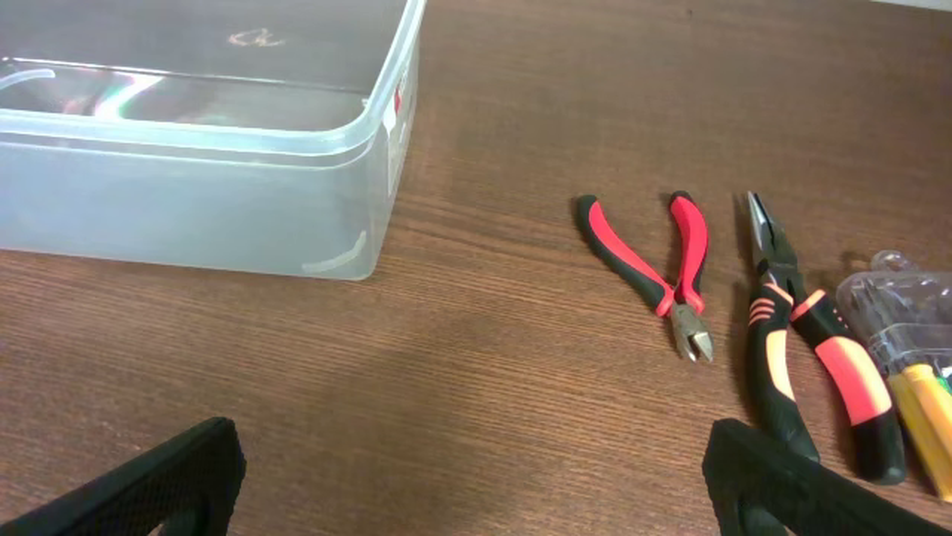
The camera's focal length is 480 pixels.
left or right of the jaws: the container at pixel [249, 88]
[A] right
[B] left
[B]
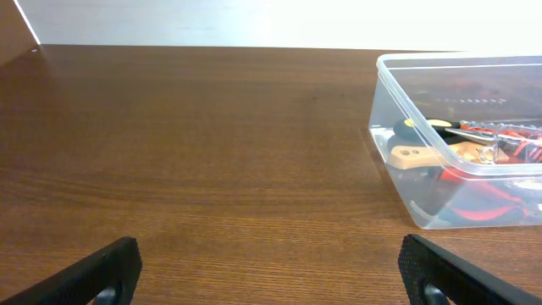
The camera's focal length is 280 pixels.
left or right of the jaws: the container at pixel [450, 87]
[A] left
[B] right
[B]
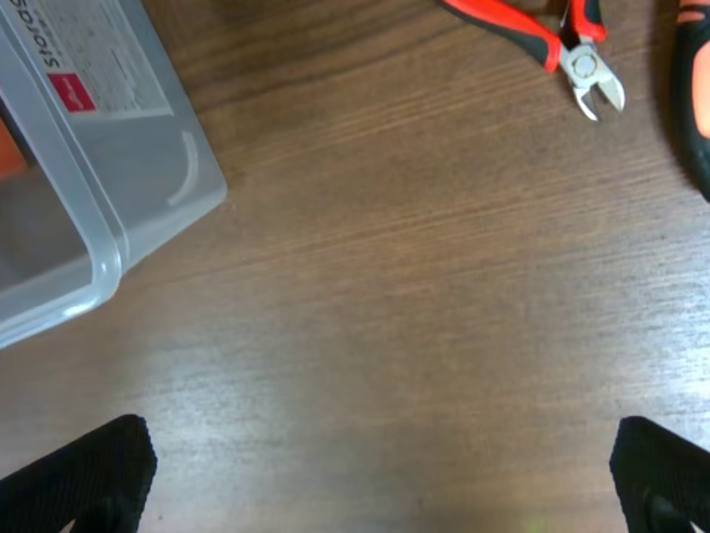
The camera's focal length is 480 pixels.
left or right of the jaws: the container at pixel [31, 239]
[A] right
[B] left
[B]
